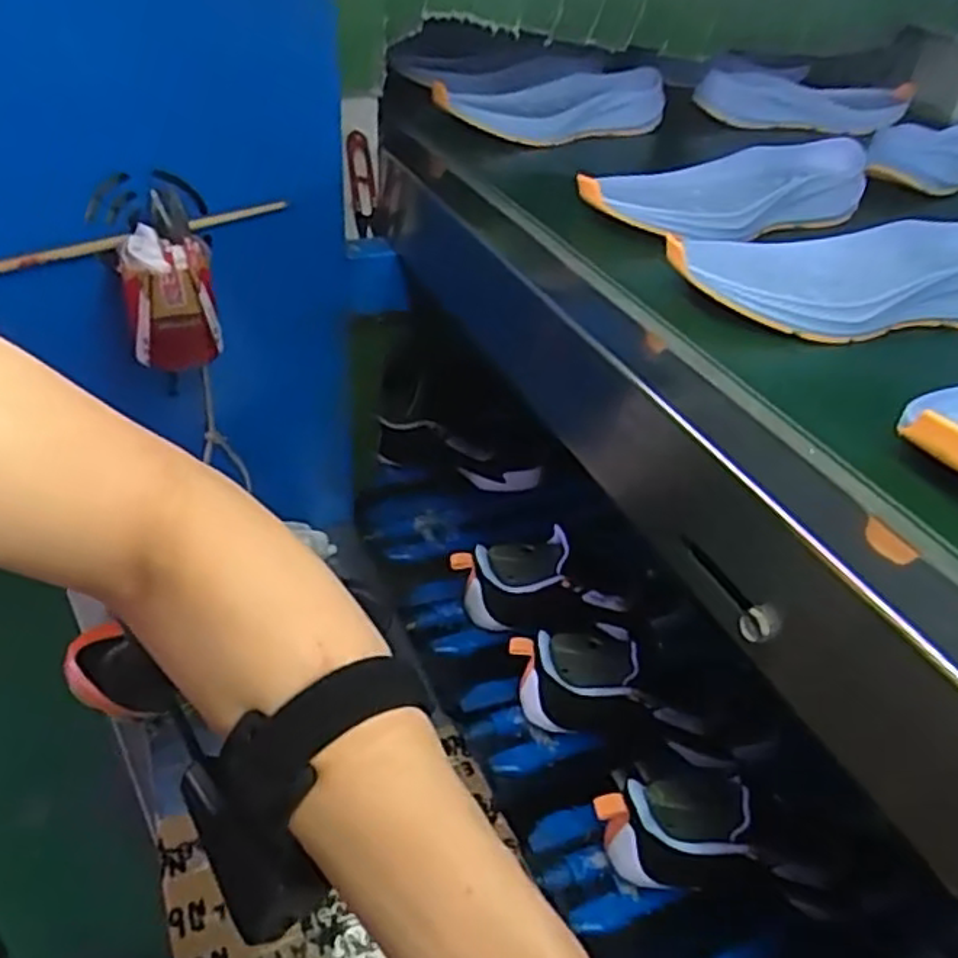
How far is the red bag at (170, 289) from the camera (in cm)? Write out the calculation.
Endpoints: (147, 225), (173, 372)
Real size ≈ 11.4 cm
Size in pixels = √((173 - 147)² + (372 - 225)²) = 149 px
Focal length ≈ 810 px
Distance = focal length × real size / size in pixels = 810 × 11.4 / 149 = 62.0 cm
